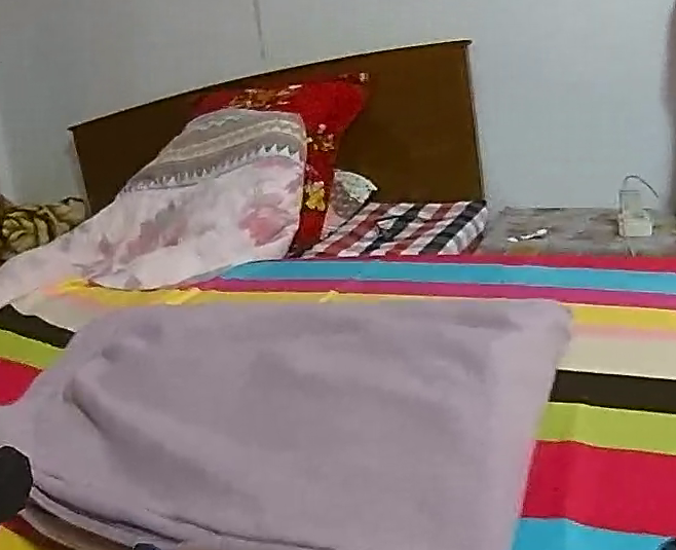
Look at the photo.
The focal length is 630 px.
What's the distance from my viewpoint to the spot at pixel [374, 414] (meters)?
roughly 0.300 m
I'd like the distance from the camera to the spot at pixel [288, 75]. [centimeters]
roughly 188.6 cm
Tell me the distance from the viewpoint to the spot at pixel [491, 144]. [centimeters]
roughly 173.6 cm
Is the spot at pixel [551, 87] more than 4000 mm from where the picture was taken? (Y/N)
N
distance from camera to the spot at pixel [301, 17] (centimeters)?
roughly 183.8 cm
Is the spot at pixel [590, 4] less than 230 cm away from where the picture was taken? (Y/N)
Y
